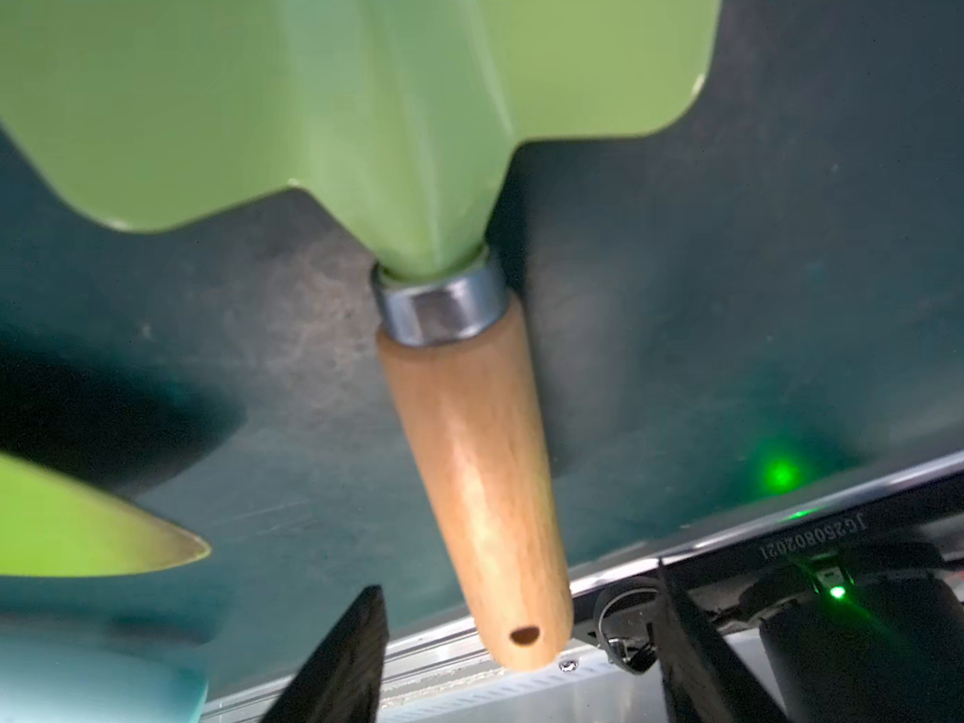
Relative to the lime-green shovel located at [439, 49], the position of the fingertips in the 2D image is lower.
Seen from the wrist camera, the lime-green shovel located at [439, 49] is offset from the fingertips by 0.013 m left.
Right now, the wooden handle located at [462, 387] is 0.053 m from the gripper tips.
